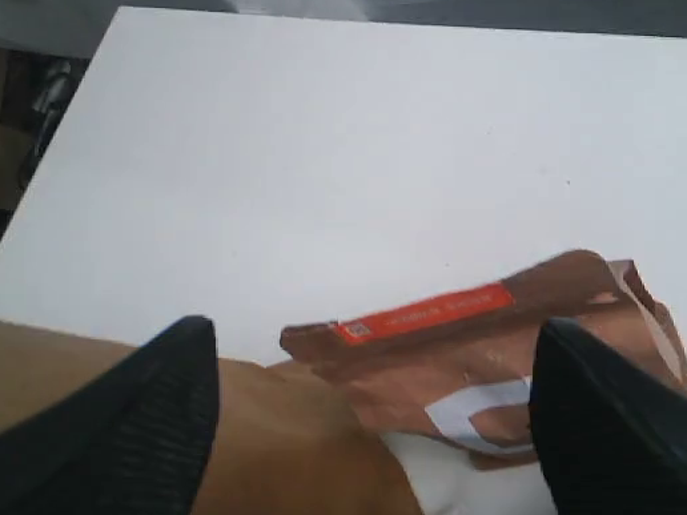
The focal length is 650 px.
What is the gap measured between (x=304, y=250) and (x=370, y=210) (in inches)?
2.45

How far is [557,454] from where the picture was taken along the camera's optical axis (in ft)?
0.355

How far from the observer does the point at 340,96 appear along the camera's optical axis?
0.521m

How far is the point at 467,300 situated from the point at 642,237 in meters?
0.181

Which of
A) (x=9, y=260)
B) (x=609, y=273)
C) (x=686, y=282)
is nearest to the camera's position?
(x=609, y=273)

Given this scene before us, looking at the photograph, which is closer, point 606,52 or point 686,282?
point 686,282

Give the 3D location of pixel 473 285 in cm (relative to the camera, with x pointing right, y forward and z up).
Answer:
(8.1, 40.7, -1.7)

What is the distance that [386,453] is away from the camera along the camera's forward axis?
0.394 m

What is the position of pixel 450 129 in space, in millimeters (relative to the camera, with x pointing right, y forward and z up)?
(75, 451, 89)

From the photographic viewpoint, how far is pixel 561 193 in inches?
15.41

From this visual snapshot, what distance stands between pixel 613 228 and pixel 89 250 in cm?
48.8

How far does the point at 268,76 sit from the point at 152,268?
0.198m

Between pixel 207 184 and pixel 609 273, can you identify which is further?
pixel 207 184

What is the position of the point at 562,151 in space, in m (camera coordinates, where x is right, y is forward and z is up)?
(0.135, 0.399, 0.066)

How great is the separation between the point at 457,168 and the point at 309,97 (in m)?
0.164

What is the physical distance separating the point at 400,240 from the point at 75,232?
38.3 cm

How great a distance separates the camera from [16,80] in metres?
2.658

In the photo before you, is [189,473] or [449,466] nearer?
[189,473]

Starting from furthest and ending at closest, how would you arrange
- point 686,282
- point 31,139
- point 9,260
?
point 31,139 → point 9,260 → point 686,282

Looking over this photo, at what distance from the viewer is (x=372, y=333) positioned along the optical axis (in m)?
0.243

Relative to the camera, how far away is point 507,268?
1.303ft

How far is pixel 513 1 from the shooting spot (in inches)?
37.31

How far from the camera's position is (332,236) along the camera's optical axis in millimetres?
483
